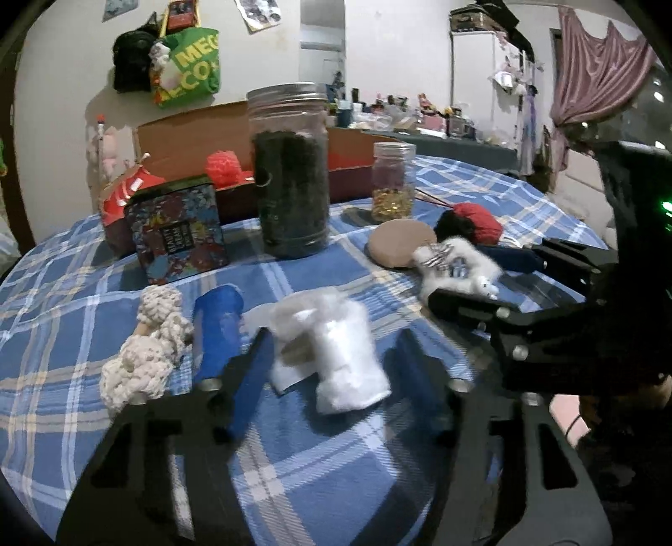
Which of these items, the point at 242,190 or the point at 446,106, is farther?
the point at 446,106

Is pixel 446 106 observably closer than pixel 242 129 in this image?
No

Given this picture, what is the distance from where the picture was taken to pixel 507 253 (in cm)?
16.1

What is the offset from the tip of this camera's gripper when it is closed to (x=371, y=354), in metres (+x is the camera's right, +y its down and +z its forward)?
(0.015, 0.000, -0.031)

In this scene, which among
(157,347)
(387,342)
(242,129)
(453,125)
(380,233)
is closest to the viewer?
(157,347)

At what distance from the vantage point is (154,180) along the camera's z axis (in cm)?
34.6

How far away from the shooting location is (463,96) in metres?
1.544

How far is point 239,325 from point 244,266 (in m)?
0.067

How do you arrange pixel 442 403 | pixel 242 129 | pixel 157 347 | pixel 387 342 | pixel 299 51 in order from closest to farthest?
pixel 442 403, pixel 157 347, pixel 387 342, pixel 242 129, pixel 299 51

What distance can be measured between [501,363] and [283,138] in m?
0.173

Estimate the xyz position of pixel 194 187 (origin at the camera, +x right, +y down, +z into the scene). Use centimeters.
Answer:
(-9.2, -5.3, 14.8)

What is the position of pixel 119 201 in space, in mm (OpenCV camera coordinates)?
(-254, -79, 223)

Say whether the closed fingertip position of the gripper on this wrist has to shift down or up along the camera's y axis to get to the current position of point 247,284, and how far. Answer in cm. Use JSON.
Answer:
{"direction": "up", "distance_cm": 2.4}

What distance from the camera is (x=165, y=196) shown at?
0.457 ft

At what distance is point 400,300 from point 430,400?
0.290 feet

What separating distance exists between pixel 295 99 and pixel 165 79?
1141mm

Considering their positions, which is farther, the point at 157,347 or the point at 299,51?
the point at 299,51

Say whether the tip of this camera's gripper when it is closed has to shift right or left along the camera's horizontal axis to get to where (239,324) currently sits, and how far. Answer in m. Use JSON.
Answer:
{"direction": "left", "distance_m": 0.050}

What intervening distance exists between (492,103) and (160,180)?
6.760ft

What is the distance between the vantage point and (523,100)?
134.2 centimetres

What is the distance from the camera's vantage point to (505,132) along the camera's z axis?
4.035 ft

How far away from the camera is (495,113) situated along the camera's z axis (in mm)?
1384

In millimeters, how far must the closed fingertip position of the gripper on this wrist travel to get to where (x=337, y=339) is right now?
34

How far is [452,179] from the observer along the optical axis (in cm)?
42.3

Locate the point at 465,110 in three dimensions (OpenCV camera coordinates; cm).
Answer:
(103.8, -124.4, 157.2)

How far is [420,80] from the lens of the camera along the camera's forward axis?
1461 millimetres

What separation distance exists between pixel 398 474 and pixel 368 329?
0.064 meters
